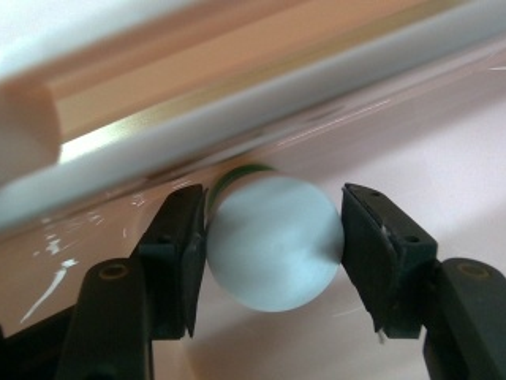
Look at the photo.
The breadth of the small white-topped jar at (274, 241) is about 37 mm.
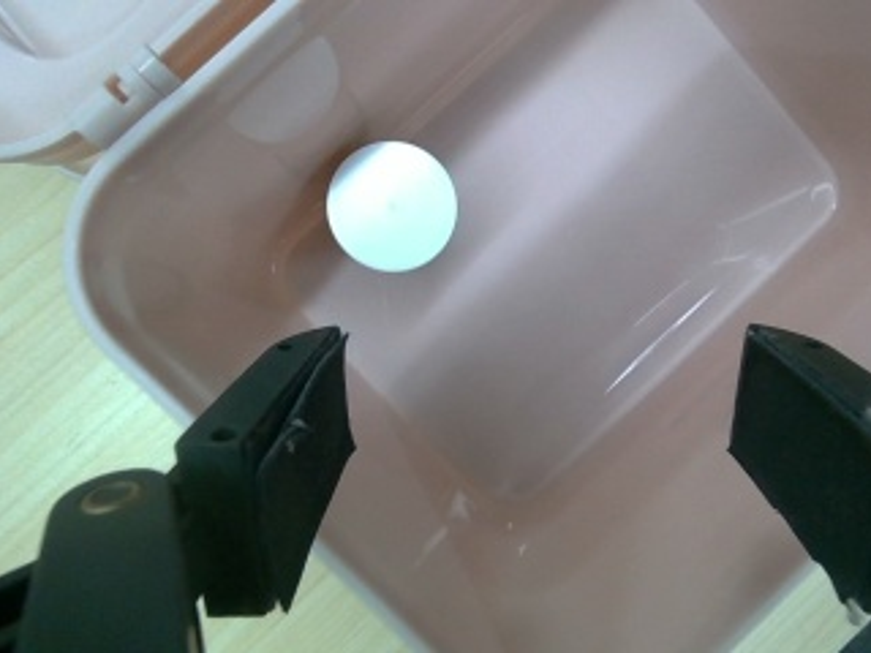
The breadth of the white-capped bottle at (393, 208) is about 40 mm.
